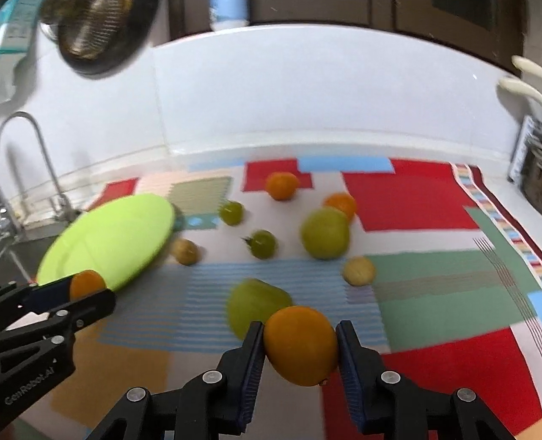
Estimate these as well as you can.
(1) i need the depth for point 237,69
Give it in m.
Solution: ~0.368 m
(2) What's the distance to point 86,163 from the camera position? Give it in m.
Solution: ~0.455 m
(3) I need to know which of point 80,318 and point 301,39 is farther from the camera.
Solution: point 301,39
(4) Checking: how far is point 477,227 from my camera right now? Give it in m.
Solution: ~0.273 m
